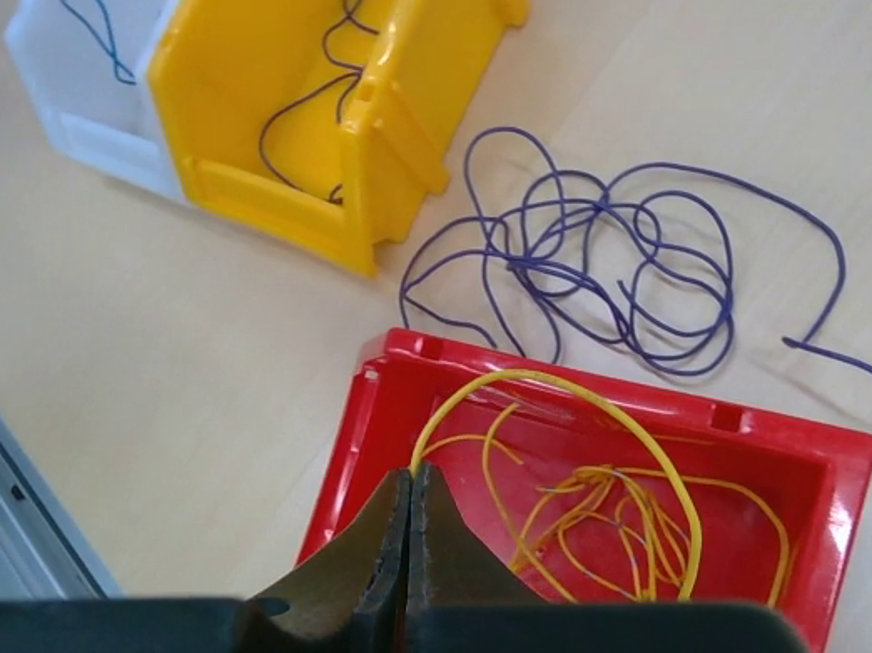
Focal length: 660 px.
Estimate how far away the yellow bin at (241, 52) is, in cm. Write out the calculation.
True size ~ 13.2 cm
Edges: (172, 19), (451, 136)
Size in the image = sqrt((451 - 172)**2 + (136 - 19)**2) = 303 px
Distance = focal length * true size / size in the image = 660 * 13.2 / 303 = 28.8 cm
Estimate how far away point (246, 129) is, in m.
0.334
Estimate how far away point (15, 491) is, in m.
0.391
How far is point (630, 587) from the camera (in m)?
0.240
